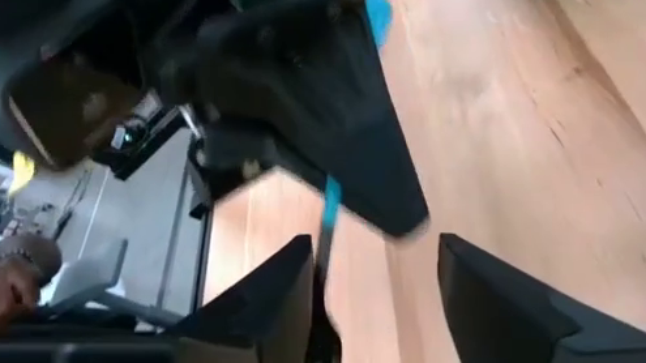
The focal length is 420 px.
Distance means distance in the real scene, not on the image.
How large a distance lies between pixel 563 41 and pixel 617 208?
0.098 meters

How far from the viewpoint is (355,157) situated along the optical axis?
12.7cm

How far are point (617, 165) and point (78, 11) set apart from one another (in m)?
0.205

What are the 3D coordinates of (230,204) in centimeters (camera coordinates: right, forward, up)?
(-8.7, 40.6, -2.1)

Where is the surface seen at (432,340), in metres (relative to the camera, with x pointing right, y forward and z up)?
(0.054, 0.205, -0.077)

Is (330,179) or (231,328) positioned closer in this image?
(231,328)

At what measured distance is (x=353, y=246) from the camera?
0.269m

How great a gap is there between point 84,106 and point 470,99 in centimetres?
19.9

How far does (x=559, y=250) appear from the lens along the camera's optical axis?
17.9 cm

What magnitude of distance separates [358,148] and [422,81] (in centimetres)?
17.6

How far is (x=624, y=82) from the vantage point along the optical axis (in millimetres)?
186

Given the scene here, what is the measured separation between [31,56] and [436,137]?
0.666 feet

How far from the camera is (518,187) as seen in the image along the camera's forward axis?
20.4 cm

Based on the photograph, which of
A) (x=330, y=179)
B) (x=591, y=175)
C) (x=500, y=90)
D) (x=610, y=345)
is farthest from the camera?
(x=500, y=90)

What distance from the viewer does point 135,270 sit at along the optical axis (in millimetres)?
2410

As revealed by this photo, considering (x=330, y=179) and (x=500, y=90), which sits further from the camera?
(x=500, y=90)

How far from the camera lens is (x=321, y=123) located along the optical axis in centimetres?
12.6

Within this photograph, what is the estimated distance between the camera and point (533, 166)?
7.98 inches

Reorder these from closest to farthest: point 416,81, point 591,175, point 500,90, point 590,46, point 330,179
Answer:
1. point 330,179
2. point 591,175
3. point 590,46
4. point 500,90
5. point 416,81

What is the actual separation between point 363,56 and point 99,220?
3641mm

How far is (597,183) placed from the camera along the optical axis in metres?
0.178

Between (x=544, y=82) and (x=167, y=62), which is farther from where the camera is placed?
(x=544, y=82)

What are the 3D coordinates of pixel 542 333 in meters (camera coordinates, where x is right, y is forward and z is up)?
(0.033, 0.062, -0.023)
